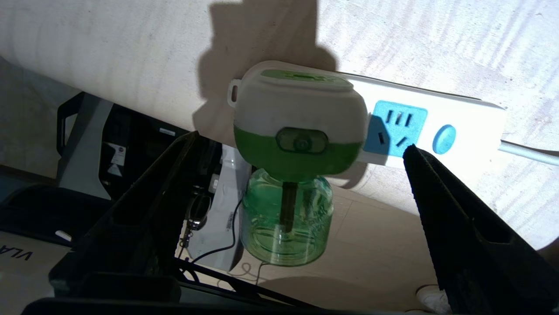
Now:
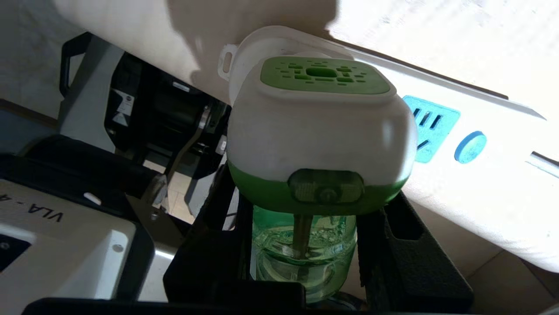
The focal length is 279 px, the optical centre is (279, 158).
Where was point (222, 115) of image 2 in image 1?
[213, 155]
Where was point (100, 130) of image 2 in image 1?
[95, 182]
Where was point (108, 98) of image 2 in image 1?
[101, 151]
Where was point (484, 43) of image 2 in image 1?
[362, 27]
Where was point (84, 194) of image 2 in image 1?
[56, 232]
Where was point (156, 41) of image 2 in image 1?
[85, 70]
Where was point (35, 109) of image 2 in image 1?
[39, 172]
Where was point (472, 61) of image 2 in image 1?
[357, 45]
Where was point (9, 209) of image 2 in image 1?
out of view
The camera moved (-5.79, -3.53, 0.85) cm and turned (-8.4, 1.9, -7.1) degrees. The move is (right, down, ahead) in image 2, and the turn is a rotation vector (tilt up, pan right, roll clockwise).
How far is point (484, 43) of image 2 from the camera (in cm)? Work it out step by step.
Match in image 1: (362, 27)
Lens distortion: small
Without the rotation = (362, 27) rotated by (8.4, -1.9, 7.1) degrees = (378, -13)
Shift in x = 378 − 484 = -106 px
Pixels from centre = 378 − 279 = 99 px
Depth = (focal length × move right − pixels from centre × move ahead) ÷ shift = (279 × (-5.79) − 99 × 0.85) ÷ (-106) = (-1615.41 − 84.15) ÷ (-106) = -1699.56 ÷ (-106) = 16.0 cm
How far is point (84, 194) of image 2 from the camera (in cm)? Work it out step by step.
Match in image 1: (56, 232)
Lens distortion: small
Without the rotation = (56, 232) rotated by (8.4, -1.9, 7.1) degrees = (40, 163)
Shift in x = 40 − 84 = -44 px
Pixels from centre = 40 − 279 = -239 px
Depth = (focal length × move right − pixels from centre × move ahead) ÷ shift = (279 × (-5.79) − (-239) × 0.85) ÷ (-44) = (-1615.41 − (-203.15)) ÷ (-44) = -1412.26 ÷ (-44) = 32.1 cm
